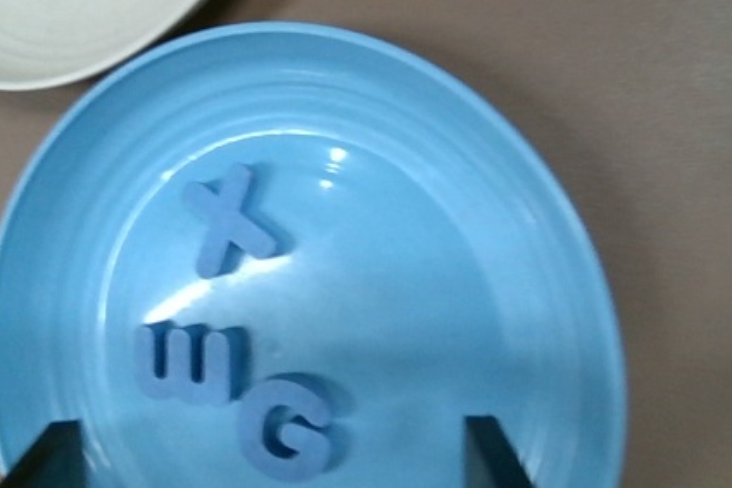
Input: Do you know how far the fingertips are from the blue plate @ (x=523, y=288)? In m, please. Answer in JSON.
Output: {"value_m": 0.074}
